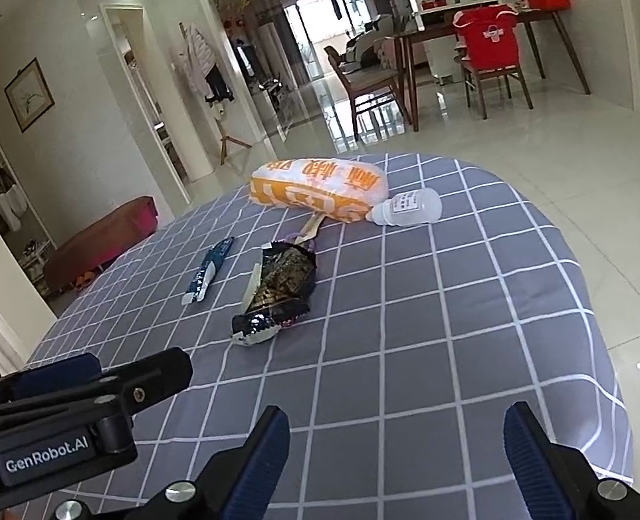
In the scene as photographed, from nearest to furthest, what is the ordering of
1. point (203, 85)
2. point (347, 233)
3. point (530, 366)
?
point (530, 366) → point (347, 233) → point (203, 85)

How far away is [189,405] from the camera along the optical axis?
0.22 meters

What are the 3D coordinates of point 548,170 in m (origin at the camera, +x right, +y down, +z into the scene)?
(1.058, -0.455, 1.698)

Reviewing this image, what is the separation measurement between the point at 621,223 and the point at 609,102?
1.69m

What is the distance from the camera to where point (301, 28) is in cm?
488.1

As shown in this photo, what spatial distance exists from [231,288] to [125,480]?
0.16 metres

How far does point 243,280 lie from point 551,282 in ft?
0.72

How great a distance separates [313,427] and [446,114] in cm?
321.5

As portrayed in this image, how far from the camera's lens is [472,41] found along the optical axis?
2.29 metres

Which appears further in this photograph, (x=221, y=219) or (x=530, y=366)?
(x=221, y=219)

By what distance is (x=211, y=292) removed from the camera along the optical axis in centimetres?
32.1

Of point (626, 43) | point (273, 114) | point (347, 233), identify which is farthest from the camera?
point (273, 114)

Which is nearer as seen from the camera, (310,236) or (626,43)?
(310,236)

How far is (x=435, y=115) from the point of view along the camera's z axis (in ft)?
9.96

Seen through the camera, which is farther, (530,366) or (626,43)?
(626,43)

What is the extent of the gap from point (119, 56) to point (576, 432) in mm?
3734

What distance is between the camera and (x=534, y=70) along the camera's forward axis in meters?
3.14

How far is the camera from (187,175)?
167.89 inches

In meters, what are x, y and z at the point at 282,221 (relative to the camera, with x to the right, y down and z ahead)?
(-0.035, -0.035, 0.379)

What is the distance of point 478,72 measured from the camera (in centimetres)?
248.2

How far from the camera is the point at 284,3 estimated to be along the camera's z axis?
4821 millimetres

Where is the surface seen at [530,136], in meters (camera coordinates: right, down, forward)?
(1.195, -0.761, 2.106)

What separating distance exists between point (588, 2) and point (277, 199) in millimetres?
2984
